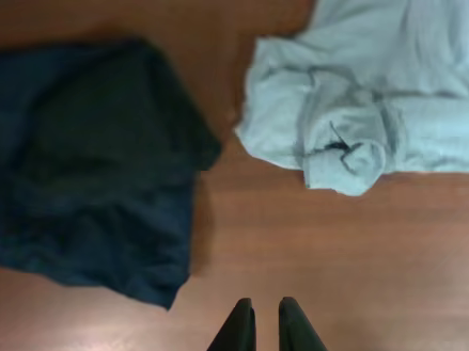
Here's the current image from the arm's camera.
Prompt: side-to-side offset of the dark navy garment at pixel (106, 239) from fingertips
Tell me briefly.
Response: Estimate: 19.5 cm to the left.

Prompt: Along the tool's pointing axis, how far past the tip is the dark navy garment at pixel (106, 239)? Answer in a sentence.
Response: I'd say 27.1 cm.

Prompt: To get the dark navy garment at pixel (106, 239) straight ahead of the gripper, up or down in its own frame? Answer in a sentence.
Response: Go down.

